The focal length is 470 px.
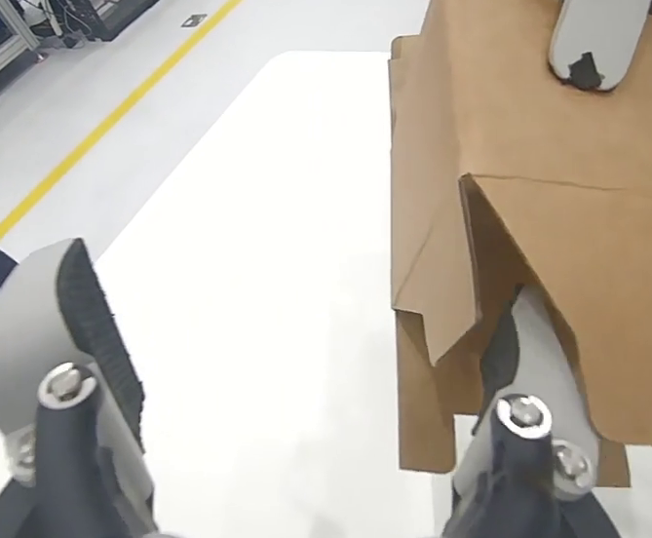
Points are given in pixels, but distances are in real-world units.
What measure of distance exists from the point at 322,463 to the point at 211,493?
0.082 m

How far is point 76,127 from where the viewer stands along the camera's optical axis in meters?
2.066

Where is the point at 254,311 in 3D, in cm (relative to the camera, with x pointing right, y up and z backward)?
(-6.2, -3.7, -40.4)

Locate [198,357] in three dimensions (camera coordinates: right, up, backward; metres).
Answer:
(-0.109, -0.075, -0.390)

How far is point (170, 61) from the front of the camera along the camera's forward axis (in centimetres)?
220.3

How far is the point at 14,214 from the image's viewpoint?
1800mm

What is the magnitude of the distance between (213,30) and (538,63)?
98.26 inches

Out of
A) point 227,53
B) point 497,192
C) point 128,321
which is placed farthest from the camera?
point 227,53

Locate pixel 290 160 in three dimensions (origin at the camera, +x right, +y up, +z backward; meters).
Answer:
(-0.038, 0.118, -0.507)

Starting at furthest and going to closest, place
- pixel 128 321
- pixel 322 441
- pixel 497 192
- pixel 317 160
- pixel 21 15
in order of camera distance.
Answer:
1. pixel 21 15
2. pixel 317 160
3. pixel 128 321
4. pixel 322 441
5. pixel 497 192

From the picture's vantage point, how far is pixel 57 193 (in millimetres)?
1806

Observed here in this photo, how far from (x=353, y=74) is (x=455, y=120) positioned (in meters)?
0.487

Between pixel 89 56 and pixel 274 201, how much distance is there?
2649 mm

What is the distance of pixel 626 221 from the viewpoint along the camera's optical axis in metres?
0.113

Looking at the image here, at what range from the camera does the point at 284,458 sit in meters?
0.322

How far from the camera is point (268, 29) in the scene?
2.127m

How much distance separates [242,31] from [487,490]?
96.39 inches

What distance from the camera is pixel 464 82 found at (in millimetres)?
130

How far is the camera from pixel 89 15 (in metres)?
2.467

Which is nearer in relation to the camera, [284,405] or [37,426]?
[37,426]

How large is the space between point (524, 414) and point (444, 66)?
99 millimetres

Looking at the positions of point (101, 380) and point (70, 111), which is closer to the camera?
point (101, 380)

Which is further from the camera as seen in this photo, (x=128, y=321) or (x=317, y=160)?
(x=317, y=160)
